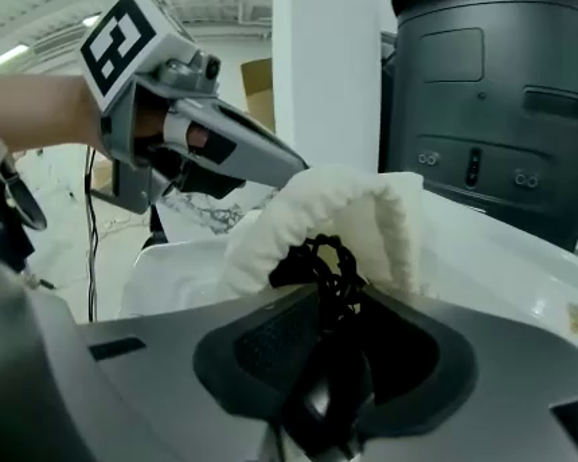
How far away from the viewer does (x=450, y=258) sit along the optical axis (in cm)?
20.2

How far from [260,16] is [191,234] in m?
3.808

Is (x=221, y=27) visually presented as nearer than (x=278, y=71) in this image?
No

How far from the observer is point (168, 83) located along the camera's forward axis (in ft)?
0.357

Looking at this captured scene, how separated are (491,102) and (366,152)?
320 millimetres

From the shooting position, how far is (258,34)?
103.79 inches

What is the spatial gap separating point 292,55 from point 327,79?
0.093 metres

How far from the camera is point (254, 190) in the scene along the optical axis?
2.547 ft

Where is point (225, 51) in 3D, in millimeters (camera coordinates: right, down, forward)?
(-1332, -3010, 2767)

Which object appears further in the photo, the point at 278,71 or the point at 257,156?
the point at 278,71

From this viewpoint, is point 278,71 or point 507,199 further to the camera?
point 278,71

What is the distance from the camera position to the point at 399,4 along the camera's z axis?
0.262 metres

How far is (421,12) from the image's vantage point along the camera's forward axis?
0.233 metres

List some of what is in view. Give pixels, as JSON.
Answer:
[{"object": "black coiled cord", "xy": [328, 255]}]

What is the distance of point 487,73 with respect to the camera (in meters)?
0.191

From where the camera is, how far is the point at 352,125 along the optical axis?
427 mm

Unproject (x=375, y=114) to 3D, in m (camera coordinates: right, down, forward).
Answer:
(0.212, -0.294, 0.425)

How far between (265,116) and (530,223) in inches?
64.98
